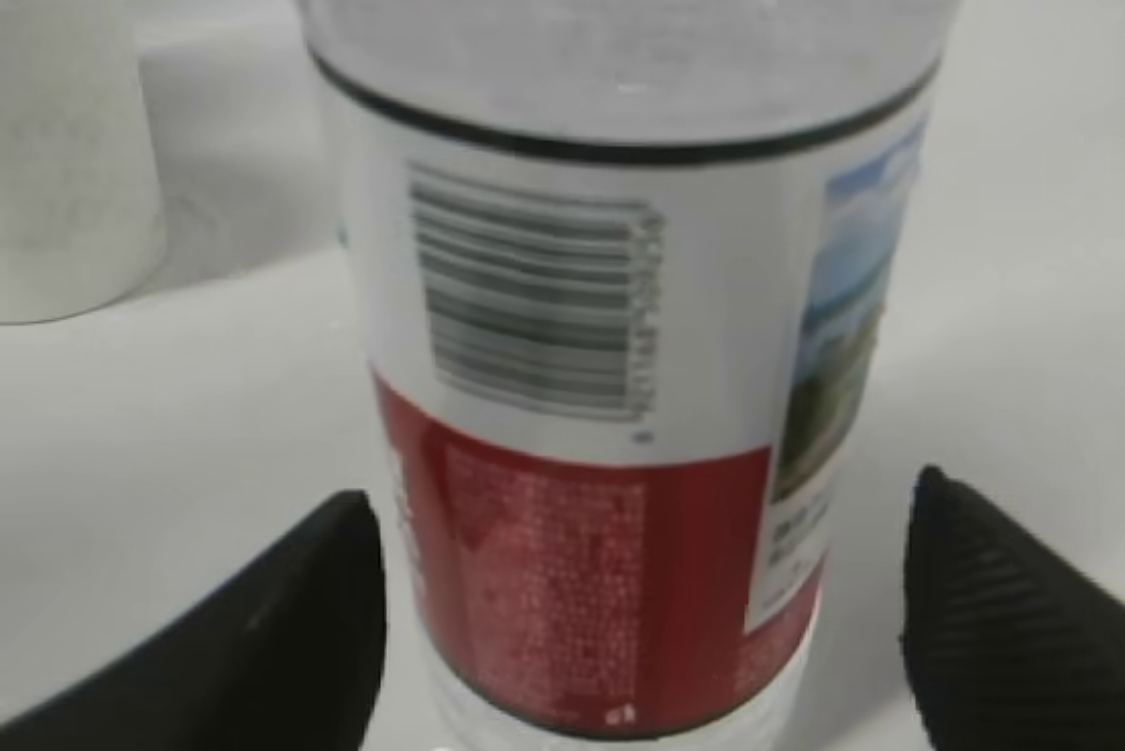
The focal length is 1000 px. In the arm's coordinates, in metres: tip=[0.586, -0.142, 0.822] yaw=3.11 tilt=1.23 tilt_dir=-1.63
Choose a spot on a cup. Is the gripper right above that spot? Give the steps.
Cup: pixel (84, 235)
Going straight down, the gripper lands at: (645, 549)
Error right in the picture ≈ -0.123 m
Error up in the picture ≈ 0.117 m
Picture right, in the arm's axes = (cos(yaw), sin(yaw)) = (cos(3.11), sin(3.11)) = (-1.000, 0.032)
Picture up, in the arm's axes = (-sin(yaw), cos(yaw)) = (-0.032, -1.000)
Move = error right * picture right + error up * picture up = -0.123 * (-1.000, 0.032) + 0.117 * (-0.032, -1.000) = (0.119, -0.121) m
New position = tip + move = (0.586, -0.142) + (0.119, -0.121) = (0.705, -0.263) m
Length of the move = sqrt(0.119^2 + (-0.121)^2) = 0.170 m
Lined up (within 0.02 m)? 0.170 >= 0.02, so no
